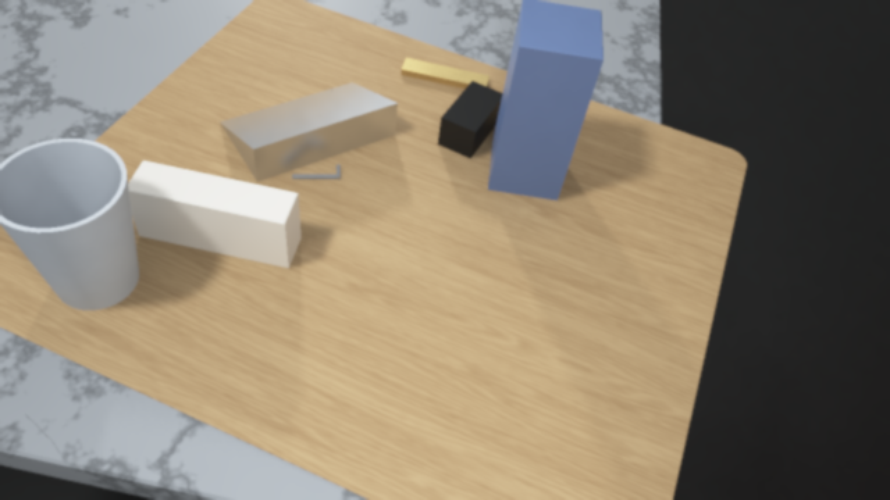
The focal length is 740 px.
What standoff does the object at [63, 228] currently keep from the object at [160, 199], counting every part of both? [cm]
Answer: 1.1 centimeters.
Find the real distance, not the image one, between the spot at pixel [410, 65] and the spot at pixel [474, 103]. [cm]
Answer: 10.1 centimeters.
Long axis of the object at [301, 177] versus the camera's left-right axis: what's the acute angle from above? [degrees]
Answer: 6°.
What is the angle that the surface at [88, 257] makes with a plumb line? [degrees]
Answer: 7°.
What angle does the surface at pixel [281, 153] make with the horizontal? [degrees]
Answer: 90°.
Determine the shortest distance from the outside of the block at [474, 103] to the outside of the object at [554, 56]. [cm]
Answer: 0.7 centimeters.
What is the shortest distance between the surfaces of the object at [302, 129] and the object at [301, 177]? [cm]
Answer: 0.7 centimeters.
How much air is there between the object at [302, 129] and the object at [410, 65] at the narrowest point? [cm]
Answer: 4.8 centimeters.
